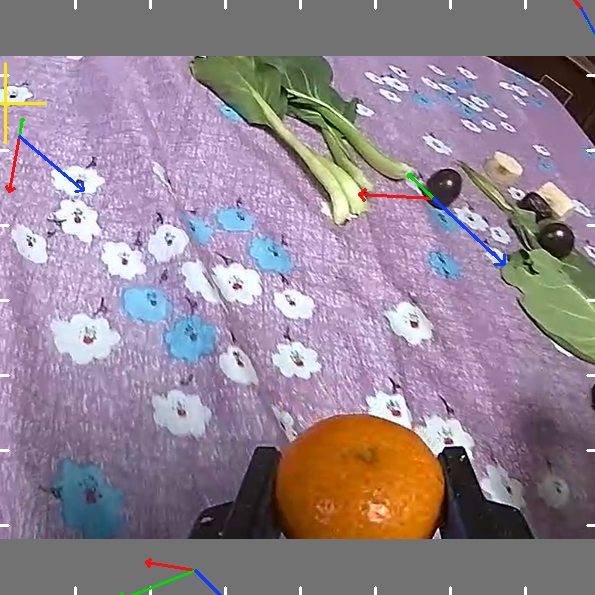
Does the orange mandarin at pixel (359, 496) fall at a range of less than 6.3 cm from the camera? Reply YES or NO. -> NO
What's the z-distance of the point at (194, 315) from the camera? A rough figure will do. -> 21 cm
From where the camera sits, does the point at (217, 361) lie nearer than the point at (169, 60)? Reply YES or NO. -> YES
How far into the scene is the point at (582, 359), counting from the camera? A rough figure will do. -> 29 cm
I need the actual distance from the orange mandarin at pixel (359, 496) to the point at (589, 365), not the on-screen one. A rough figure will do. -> 27 cm
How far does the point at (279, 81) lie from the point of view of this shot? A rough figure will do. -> 33 cm
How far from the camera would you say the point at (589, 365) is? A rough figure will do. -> 29 cm
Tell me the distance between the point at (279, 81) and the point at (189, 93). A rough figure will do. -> 6 cm
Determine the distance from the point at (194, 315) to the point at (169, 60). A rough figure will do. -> 22 cm
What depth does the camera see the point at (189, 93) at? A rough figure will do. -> 32 cm
